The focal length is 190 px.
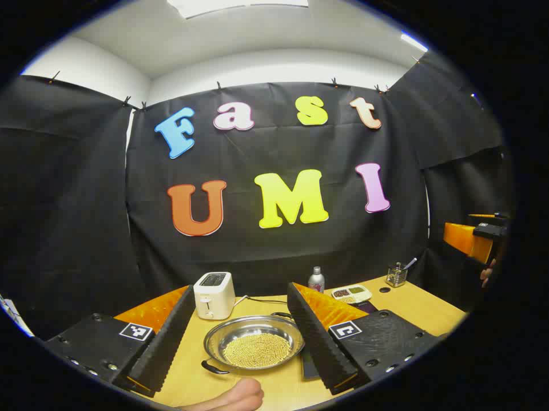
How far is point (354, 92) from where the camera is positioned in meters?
1.026

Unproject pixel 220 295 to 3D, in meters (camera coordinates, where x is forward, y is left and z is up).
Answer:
(0.515, 0.167, -0.338)

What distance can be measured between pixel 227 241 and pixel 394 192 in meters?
0.950

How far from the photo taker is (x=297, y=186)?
915 millimetres

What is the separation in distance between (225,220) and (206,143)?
1.701ft

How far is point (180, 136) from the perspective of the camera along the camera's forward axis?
944 millimetres

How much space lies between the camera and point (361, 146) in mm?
931

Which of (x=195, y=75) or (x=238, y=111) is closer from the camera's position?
(x=238, y=111)

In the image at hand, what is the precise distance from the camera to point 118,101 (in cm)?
79.1

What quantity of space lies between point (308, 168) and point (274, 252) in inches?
20.19

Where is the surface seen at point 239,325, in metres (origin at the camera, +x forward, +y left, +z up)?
(0.430, 0.088, -0.406)

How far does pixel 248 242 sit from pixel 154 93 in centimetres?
196.4

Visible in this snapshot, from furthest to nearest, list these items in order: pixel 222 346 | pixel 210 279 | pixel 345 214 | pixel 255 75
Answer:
pixel 255 75 > pixel 345 214 > pixel 210 279 > pixel 222 346

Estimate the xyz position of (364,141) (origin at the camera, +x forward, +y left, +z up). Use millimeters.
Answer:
(935, -549, 426)

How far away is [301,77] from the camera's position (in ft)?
4.039

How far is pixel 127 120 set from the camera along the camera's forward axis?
2.969ft

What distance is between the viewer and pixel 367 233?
841 millimetres

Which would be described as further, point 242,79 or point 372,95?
point 242,79

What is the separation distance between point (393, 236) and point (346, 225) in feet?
0.961

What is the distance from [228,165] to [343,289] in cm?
87.9

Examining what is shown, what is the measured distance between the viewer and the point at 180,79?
1.301 metres

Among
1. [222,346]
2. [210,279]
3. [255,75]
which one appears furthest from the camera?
[255,75]
